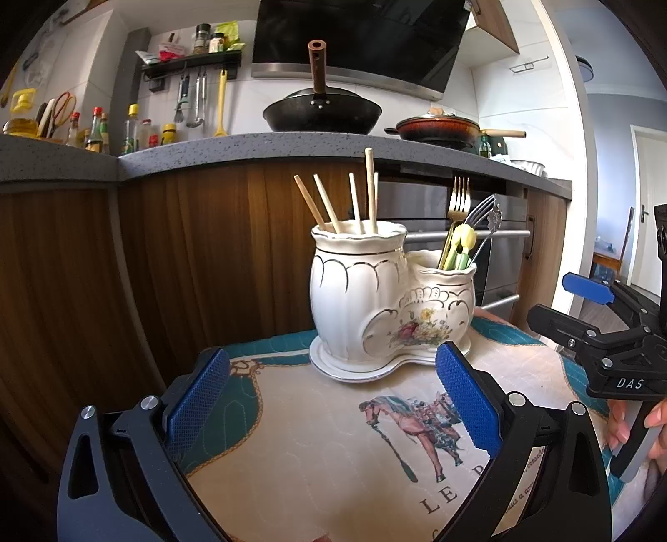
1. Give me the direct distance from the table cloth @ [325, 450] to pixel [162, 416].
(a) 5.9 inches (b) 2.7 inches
(a) 5.9 inches
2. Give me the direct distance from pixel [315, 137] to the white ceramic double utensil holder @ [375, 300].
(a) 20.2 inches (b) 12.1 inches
(b) 12.1 inches
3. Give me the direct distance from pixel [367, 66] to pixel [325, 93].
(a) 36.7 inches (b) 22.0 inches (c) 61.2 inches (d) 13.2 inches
(b) 22.0 inches
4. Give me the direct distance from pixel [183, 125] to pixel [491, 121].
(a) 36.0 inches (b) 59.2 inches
(b) 59.2 inches
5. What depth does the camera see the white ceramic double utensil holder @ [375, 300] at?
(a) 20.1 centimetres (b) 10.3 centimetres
(a) 20.1 centimetres
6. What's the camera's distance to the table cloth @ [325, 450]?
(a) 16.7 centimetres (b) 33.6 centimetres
(a) 16.7 centimetres
